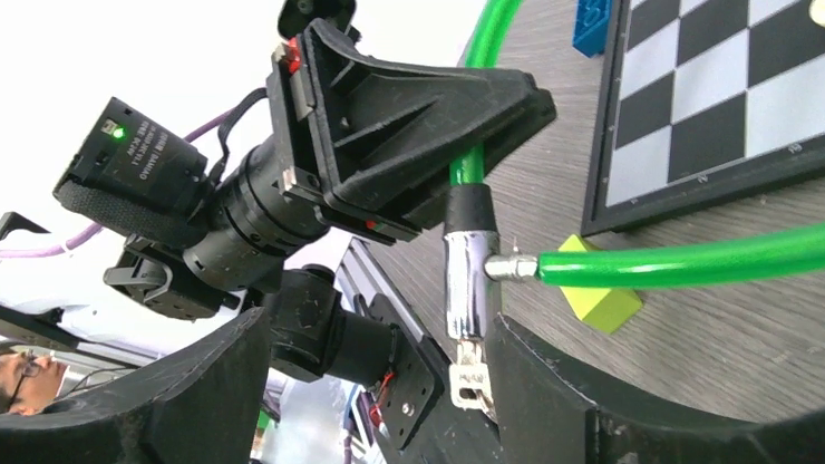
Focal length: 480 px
<question>Is the lime-green block at 605,307 on the gripper's right or left side? Tell me briefly.</question>
<answer>The lime-green block at 605,307? right.</answer>
<question>find the forward offset of the lime-green block at 605,307 from the fingertips along the approach axis
I need it in mm. Tell me briefly.</question>
<answer>58 mm or so.</answer>
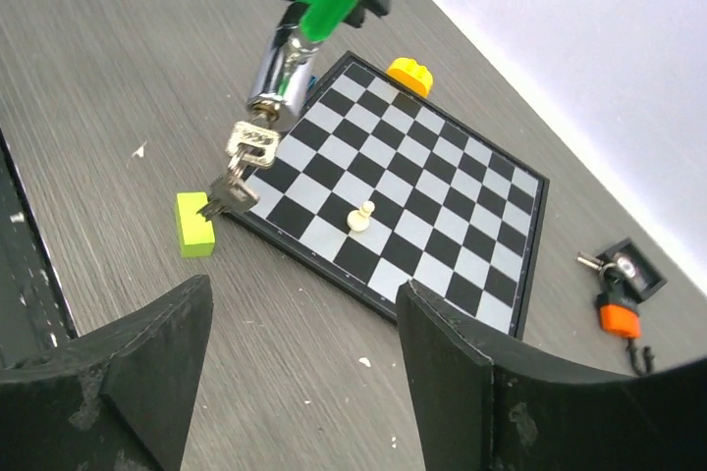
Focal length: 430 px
<question>Is the white pawn on the gripper's right or left side? Tell me briefly.</question>
<answer>The white pawn? right.</answer>
<question>find the forward offset of the white pawn from the fingertips along the approach axis
I need it in mm. Tell me briefly.</question>
<answer>186 mm or so.</answer>
